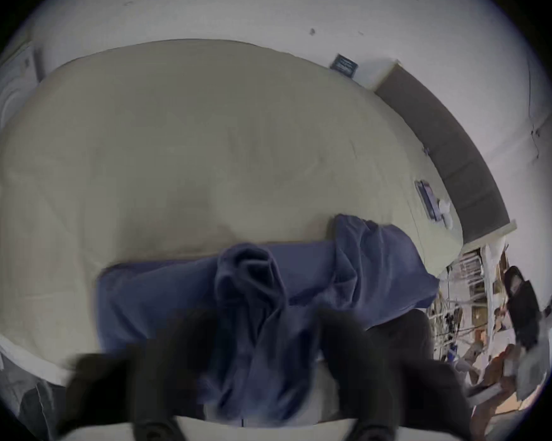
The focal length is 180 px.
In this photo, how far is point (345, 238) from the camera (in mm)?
219

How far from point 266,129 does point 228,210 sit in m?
0.175

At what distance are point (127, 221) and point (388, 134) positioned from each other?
0.798 metres

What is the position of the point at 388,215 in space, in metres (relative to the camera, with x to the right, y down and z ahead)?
(0.242, -0.013, 0.337)

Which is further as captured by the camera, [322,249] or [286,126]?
[286,126]

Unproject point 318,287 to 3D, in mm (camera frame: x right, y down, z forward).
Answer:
(41, 65, 163)

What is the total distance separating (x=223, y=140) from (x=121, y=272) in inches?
8.61

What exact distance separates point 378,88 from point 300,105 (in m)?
1.030

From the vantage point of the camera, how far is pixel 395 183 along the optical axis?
409 millimetres

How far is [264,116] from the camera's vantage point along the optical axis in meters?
0.303

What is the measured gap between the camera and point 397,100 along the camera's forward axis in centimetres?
77.4

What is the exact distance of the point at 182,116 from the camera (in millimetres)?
234

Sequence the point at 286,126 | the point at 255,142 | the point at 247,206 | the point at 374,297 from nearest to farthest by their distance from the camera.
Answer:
1. the point at 374,297
2. the point at 247,206
3. the point at 255,142
4. the point at 286,126

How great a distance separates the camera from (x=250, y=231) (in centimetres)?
20.7

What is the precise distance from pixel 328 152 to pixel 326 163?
0.036 meters

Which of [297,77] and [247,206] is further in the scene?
[297,77]

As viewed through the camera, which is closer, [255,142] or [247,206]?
[247,206]

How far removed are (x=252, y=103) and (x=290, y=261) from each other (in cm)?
31.7

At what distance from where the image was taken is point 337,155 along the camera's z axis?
0.342 metres

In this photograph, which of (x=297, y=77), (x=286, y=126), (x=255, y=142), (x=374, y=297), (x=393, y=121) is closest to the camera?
(x=374, y=297)

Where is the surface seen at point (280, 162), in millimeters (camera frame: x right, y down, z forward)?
(8, -91, 270)

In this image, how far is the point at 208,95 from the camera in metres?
0.277

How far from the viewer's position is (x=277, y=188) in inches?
9.69
